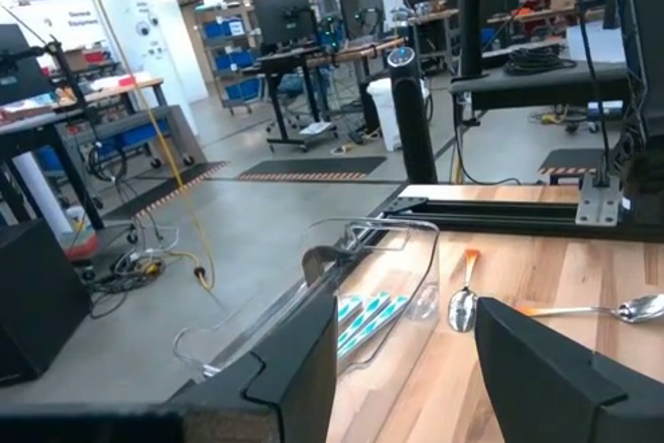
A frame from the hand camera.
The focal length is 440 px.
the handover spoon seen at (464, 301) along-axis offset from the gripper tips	34.4 centimeters
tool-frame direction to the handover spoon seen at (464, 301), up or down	down
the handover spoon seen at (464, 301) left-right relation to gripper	right
